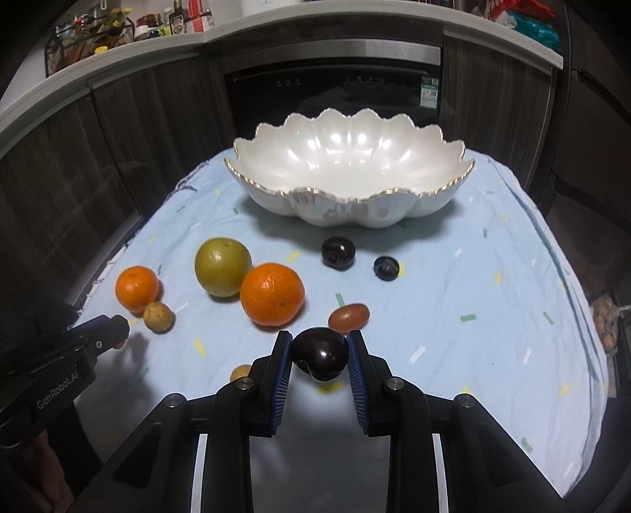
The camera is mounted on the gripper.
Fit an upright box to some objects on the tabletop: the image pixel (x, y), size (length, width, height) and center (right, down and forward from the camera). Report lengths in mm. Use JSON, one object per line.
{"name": "orange fruit", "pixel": [272, 294], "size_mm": [41, 31, 35], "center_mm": [-27, 29, 159]}

